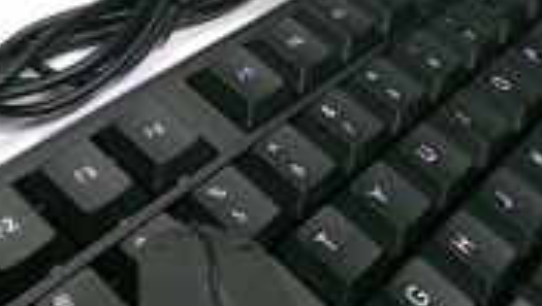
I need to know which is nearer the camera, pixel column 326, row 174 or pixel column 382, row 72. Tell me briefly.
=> Looks like pixel column 326, row 174.
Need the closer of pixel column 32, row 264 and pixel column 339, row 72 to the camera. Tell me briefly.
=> Pixel column 32, row 264.
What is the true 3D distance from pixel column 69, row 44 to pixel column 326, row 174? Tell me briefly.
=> It comes to 7.7 centimeters.
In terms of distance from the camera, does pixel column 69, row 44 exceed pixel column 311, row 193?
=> yep
